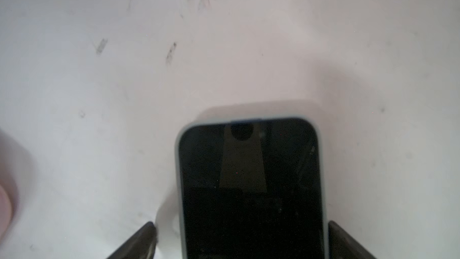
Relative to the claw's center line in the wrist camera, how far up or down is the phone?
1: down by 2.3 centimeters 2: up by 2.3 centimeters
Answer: 2
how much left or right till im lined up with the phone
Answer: right by 0.6 centimeters
